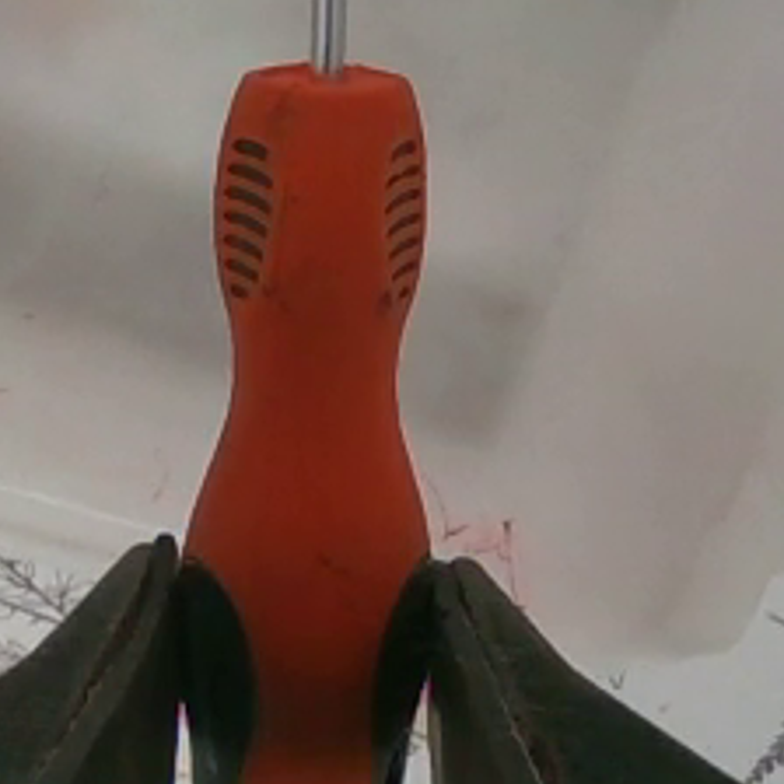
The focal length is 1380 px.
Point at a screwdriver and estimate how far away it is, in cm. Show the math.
Position in the image: (309, 540)
Edges: (214, 227), (420, 234)
Apparent size = √((420 − 214)² + (234 − 227)²) = 206 px
Real size ≈ 1.9 cm
Distance from the camera = focal length × real size ÷ apparent size = 1380 × 1.9 ÷ 206 = 12.7 cm
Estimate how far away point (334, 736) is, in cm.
13.3
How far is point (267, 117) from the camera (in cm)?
11.9
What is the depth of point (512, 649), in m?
0.110
